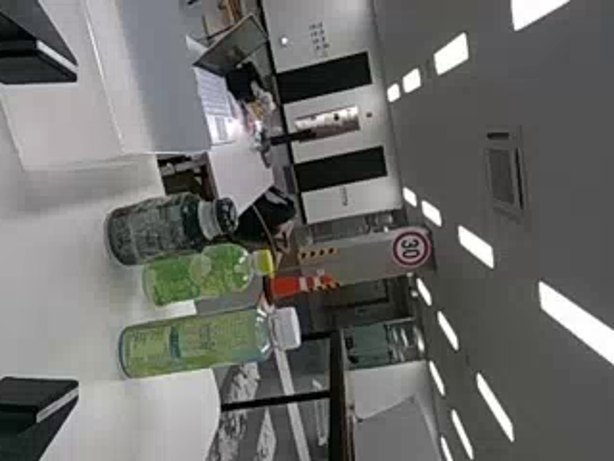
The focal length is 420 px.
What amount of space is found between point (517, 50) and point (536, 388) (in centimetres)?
336.8

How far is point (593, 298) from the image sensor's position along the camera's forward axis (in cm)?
325.5

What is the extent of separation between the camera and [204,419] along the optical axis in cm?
60.6

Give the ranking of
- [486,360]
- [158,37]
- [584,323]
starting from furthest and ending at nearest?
[486,360], [584,323], [158,37]

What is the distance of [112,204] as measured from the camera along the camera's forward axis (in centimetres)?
45.5

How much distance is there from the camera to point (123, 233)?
427mm

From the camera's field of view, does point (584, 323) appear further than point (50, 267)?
Yes

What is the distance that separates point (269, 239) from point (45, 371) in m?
1.718

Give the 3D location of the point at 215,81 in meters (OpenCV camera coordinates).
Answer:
(-0.327, -0.532, 1.462)

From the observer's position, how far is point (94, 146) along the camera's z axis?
317 millimetres

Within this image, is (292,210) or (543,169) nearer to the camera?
(292,210)

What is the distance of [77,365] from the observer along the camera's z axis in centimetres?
35.2

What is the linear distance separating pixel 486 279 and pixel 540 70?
9.082 feet

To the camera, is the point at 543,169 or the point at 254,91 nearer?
the point at 254,91

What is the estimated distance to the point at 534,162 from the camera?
364.7 centimetres

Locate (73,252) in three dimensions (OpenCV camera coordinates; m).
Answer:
(-0.219, 0.021, 0.374)

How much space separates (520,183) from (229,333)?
4.158m

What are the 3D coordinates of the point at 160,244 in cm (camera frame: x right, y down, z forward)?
(-15.5, 1.5, 42.9)

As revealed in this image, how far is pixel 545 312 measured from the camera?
3949 mm

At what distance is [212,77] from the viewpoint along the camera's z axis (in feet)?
4.700

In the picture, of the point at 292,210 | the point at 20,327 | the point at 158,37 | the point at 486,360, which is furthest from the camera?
the point at 486,360

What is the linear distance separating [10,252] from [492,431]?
743.6 centimetres

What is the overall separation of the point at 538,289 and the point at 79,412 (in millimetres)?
4407
